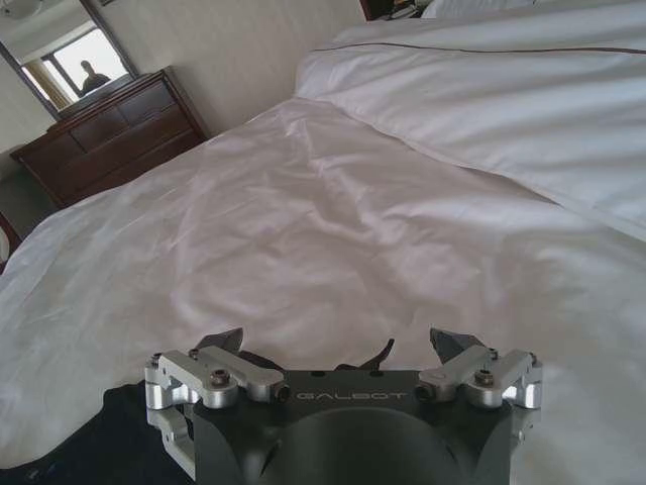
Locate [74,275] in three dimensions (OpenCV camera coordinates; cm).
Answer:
(-52.7, 6.4, 84.8)

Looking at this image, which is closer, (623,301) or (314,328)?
(623,301)

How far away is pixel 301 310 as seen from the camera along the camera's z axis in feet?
1.503

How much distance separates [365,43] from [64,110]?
9.124 feet

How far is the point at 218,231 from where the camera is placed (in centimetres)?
69.5

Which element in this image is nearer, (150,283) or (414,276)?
(414,276)

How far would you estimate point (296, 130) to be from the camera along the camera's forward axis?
1.003 m

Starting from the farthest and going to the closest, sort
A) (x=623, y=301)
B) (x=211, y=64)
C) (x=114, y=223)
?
(x=211, y=64), (x=114, y=223), (x=623, y=301)

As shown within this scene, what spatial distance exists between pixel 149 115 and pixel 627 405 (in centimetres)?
292.3

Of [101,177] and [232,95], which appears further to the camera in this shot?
[232,95]

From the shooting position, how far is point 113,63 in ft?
9.261

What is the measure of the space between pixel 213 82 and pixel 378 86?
8.760ft

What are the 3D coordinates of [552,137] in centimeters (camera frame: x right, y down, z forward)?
(23.5, -10.8, 39.2)

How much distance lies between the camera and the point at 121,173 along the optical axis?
276.2cm

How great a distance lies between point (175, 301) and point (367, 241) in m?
0.298

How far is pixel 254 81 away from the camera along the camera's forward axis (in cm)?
314.1

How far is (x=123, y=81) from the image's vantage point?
2.872 m

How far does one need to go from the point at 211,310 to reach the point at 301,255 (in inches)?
5.56

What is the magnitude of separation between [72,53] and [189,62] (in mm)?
781

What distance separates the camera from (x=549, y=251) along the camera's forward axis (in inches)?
14.11

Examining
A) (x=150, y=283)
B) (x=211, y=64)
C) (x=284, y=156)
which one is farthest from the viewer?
(x=211, y=64)

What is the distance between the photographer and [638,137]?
326 mm

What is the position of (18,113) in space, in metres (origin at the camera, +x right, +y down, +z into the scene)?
(-2.163, -0.954, 2.832)
